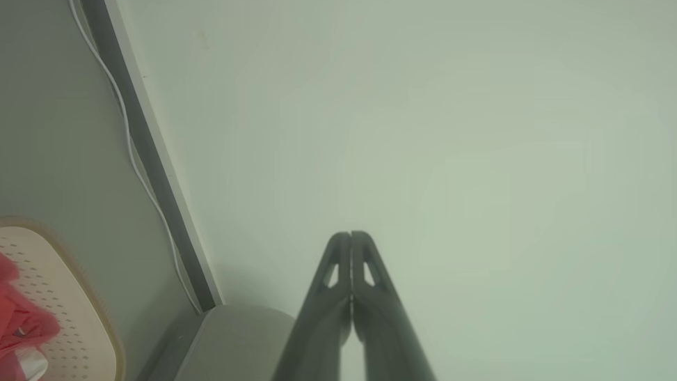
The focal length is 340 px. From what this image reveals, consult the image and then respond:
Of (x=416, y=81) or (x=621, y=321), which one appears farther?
(x=621, y=321)

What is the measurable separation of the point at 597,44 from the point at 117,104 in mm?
925

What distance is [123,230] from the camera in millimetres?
708

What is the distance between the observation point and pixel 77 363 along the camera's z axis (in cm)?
45.6

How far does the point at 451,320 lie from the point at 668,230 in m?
0.55

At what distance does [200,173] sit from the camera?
795mm

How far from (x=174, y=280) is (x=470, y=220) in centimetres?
74.1

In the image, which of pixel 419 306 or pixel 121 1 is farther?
pixel 419 306

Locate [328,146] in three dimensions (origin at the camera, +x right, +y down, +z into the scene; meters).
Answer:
(-0.018, -0.092, 0.729)

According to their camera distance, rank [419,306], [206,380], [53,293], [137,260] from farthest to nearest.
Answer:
[419,306] → [137,260] → [206,380] → [53,293]

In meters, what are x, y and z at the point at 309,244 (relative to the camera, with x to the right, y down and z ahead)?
(-0.071, 0.134, 0.851)

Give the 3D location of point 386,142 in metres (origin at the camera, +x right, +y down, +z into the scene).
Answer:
(0.101, -0.100, 0.712)

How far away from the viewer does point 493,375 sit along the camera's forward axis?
967 millimetres

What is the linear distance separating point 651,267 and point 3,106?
1.28m

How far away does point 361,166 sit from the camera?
741 mm

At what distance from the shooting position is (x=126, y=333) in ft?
2.25

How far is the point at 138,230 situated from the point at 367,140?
20.93 inches

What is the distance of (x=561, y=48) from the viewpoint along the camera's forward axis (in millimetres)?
599

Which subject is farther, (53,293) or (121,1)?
(121,1)

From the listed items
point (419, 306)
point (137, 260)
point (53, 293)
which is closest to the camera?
point (53, 293)

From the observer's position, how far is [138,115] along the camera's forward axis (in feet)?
2.41

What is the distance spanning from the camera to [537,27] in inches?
23.28

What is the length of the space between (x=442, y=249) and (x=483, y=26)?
1.571 ft
